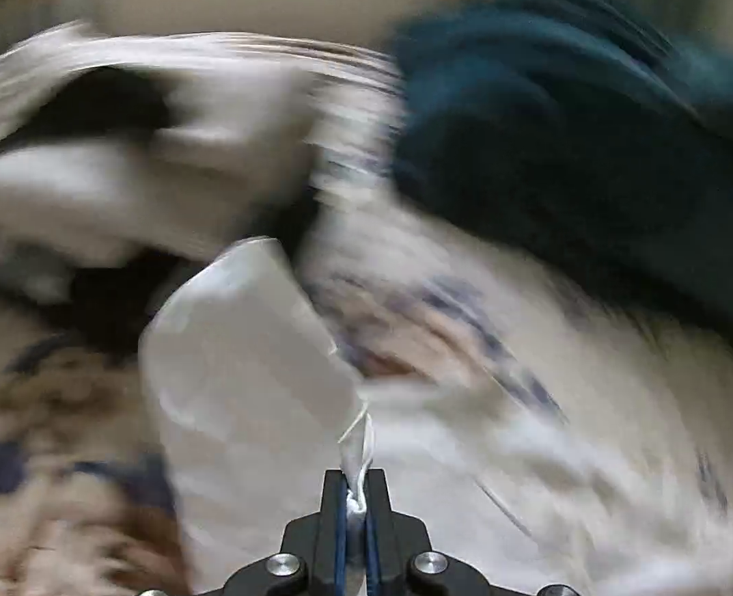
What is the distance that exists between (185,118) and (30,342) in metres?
0.210

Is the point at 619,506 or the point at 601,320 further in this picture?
the point at 601,320

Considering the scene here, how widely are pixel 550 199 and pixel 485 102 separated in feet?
0.413

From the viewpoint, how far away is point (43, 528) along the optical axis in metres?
0.163

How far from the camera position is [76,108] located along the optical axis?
0.226 m

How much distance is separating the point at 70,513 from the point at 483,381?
31.0cm

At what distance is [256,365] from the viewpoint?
0.140 metres

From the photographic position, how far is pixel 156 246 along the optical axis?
0.247m

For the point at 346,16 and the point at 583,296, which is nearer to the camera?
the point at 583,296

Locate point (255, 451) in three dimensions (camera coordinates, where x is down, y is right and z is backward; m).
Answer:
(0.052, -0.038, -0.134)

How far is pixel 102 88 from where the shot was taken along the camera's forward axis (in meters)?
0.227

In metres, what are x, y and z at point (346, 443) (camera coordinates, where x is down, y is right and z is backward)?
(0.051, -0.007, -0.141)

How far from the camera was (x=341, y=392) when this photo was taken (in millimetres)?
149

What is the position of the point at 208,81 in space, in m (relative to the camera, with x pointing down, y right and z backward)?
(-0.155, -0.105, -0.249)

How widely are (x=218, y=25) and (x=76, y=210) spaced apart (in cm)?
152.1

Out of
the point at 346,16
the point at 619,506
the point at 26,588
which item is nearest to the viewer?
the point at 26,588

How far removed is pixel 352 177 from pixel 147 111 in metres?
0.274

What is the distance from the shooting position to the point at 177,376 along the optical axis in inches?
5.40

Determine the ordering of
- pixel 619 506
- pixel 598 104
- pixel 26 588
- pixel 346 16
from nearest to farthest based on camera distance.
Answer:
pixel 26 588 < pixel 619 506 < pixel 598 104 < pixel 346 16

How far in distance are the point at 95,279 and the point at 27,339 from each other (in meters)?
0.085

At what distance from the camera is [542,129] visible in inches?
15.91

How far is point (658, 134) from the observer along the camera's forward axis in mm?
351

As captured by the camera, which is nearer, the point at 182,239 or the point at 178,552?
the point at 178,552
